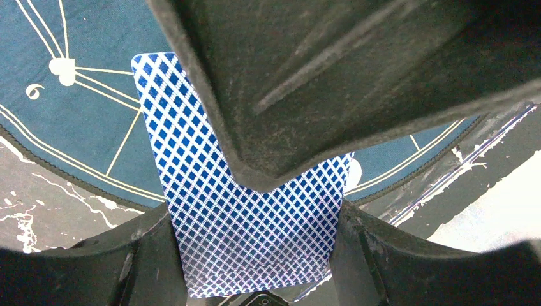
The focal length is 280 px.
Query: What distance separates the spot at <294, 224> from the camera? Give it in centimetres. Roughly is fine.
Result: 11 centimetres
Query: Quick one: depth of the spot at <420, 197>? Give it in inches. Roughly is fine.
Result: 13 inches
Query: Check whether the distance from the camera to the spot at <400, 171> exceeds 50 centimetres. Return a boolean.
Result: false
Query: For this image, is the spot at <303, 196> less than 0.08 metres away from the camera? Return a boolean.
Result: false
